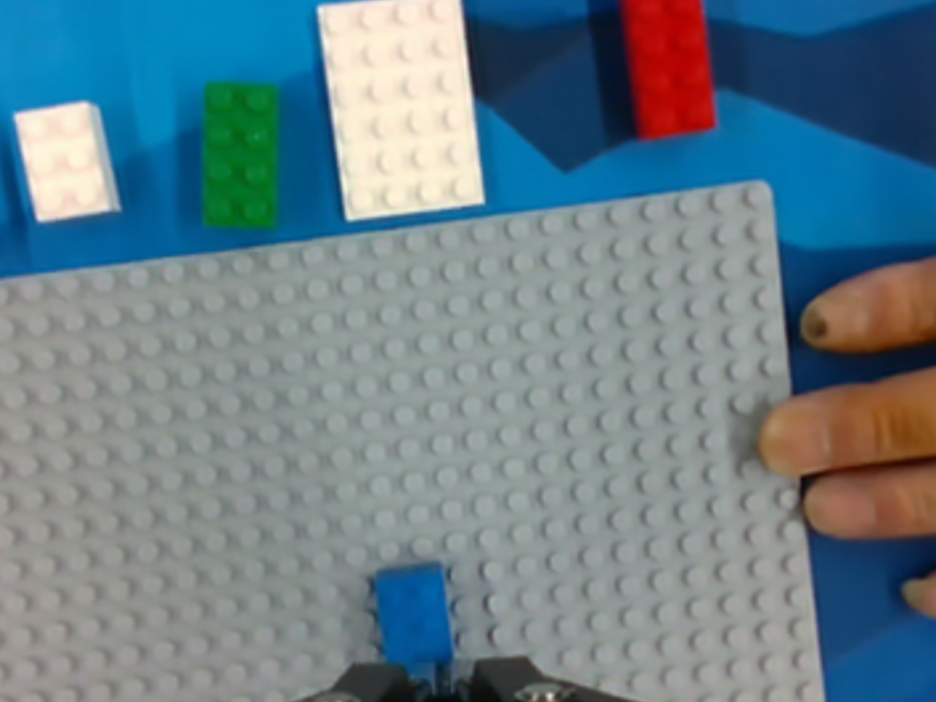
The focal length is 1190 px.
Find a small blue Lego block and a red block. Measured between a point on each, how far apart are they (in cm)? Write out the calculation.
Small blue Lego block: at (414, 610), depth ~ 27.5 cm
Red block: at (666, 41), depth ~ 26.5 cm
Gap in the image plane ~ 14.0 cm
Depth gap = 27.5 - 26.5 = 1.0 cm
Total distance = sqrt(gap in the image plane**2 + depth gap**2) = sqrt(14.0**2 + 1.0**2) = 14.0 cm
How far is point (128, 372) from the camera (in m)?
0.279
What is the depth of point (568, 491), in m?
0.283
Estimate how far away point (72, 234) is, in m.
0.276
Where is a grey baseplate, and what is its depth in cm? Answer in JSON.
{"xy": [6, 515], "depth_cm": 28.1}
